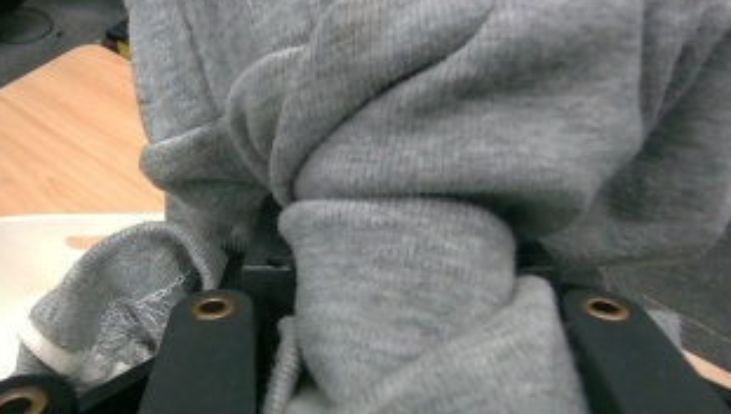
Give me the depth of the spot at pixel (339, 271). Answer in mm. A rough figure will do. 68 mm or so.
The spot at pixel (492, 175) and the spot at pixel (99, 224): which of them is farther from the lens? The spot at pixel (99, 224) lies farther out.
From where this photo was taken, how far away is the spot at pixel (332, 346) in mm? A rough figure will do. Looks like 66 mm.
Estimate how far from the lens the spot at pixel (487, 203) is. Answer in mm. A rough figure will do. Close to 71 mm.
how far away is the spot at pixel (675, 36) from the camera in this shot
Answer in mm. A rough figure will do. Looks like 72 mm.
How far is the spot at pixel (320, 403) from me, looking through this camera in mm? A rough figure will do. Depth: 66 mm.
